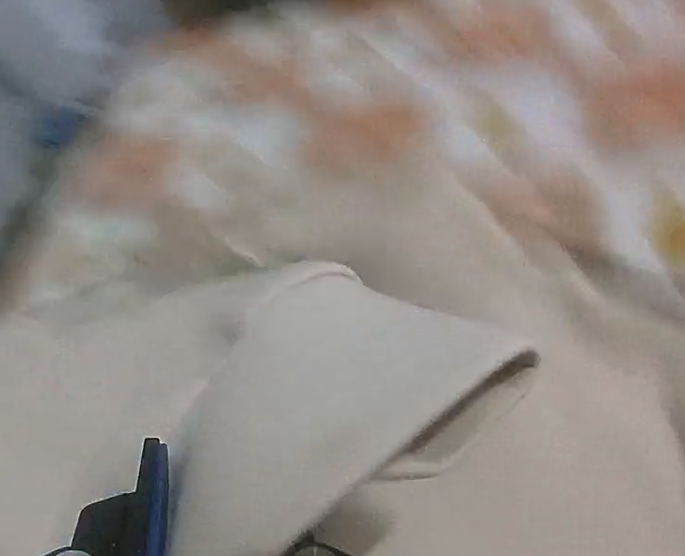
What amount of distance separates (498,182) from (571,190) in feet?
0.149

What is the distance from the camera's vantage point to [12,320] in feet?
1.300

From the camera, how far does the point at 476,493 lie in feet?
0.739

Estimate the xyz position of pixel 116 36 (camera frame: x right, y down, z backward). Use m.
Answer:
(-0.691, -0.807, -1.649)

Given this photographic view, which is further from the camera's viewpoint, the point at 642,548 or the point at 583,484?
the point at 583,484

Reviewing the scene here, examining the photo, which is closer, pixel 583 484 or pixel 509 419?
pixel 583 484

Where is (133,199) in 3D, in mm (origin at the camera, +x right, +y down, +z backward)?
(-168, -66, -442)

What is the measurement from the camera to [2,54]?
59.80 inches

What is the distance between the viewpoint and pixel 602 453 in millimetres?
217

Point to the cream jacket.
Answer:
(342,410)

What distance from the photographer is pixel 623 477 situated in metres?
0.207

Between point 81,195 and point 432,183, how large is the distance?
31.6 cm

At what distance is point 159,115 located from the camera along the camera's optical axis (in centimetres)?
51.5

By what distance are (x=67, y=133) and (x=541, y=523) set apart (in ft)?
5.992

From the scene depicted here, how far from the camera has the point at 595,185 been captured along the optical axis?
0.306 meters

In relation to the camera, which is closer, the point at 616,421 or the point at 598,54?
the point at 616,421

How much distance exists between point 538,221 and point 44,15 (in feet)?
5.486

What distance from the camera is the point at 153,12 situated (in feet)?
5.284
